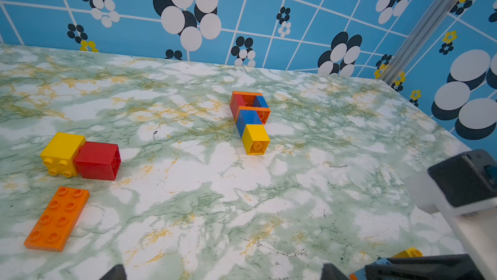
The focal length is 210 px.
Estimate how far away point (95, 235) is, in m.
0.229
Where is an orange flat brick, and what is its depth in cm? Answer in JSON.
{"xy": [57, 218], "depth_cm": 22.3}
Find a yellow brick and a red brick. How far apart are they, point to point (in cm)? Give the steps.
Yellow brick: pixel (61, 153), depth ≈ 25.0 cm
Red brick: pixel (98, 160), depth ≈ 25.7 cm
Difference in the image plane ≈ 4.1 cm
Depth difference = 25.7 - 25.0 = 0.7 cm
Distance = √(difference in the image plane² + depth difference²) = √(4.1² + 0.7²) = 4.2 cm
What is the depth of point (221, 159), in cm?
34.0
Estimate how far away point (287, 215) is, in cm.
29.6
